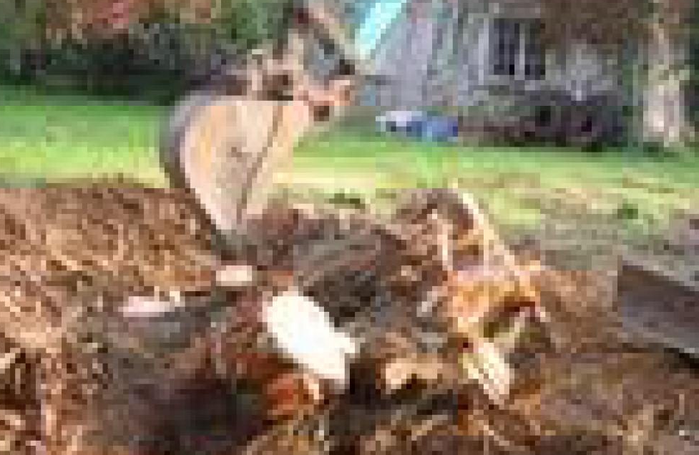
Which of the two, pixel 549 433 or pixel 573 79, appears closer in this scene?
pixel 549 433

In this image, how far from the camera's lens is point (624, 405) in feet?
29.2

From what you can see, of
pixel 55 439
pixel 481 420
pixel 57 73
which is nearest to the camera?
pixel 55 439

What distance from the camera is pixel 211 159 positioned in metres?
8.44

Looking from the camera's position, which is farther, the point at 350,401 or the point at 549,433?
the point at 549,433

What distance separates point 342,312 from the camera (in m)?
5.52

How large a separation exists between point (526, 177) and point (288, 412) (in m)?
14.0

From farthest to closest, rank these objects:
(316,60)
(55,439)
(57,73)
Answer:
(57,73) > (316,60) > (55,439)

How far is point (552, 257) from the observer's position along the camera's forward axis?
511 inches

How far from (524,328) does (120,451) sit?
1462mm

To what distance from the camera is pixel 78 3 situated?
19.5 meters

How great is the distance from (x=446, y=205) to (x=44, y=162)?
11.7m

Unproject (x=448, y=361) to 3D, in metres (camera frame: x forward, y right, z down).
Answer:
(5.25, 0.28, 0.38)

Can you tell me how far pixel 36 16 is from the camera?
22017mm

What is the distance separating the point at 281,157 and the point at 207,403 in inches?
148

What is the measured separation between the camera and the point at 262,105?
8551mm

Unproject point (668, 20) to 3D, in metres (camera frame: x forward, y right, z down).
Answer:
(25.21, 4.40, -2.85)

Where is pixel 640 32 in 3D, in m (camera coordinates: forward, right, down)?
(25.14, 4.00, -2.67)

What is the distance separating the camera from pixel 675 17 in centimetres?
2525

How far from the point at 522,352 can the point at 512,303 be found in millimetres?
229

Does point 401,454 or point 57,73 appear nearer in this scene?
point 401,454

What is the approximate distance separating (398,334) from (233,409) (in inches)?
22.3

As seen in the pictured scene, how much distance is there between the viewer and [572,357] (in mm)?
9840
